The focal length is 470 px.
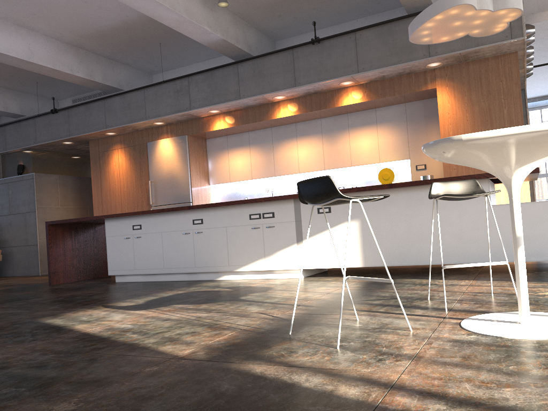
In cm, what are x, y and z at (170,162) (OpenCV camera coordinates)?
(-230, -100, 884)

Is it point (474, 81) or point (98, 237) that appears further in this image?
point (98, 237)

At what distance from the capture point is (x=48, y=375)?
83.7 inches

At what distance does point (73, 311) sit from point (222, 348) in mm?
2347

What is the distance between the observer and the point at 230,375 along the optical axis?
6.31ft

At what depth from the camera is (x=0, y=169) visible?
1054cm

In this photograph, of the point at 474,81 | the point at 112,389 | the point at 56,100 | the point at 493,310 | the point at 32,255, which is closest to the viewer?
the point at 112,389

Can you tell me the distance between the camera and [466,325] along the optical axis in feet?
8.08

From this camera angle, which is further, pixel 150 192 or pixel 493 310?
pixel 150 192

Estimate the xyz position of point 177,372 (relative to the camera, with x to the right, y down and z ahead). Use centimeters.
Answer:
(-50, 67, 202)

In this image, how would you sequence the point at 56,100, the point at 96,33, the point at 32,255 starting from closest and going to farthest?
the point at 96,33
the point at 32,255
the point at 56,100

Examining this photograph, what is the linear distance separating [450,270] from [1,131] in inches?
392

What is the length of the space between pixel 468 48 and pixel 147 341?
5448mm

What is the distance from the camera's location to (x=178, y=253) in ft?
20.3

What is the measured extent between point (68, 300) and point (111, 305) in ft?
3.10

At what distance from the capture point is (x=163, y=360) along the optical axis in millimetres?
2238

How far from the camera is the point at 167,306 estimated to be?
3.97m

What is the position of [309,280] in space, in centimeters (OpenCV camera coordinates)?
(17, 70, 514)

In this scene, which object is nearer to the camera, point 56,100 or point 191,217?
point 191,217

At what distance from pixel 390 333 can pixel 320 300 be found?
1.30 metres

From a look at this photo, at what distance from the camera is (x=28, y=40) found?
24.1ft

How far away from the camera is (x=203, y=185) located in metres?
9.03

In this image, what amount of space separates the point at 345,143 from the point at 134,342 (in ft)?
19.4
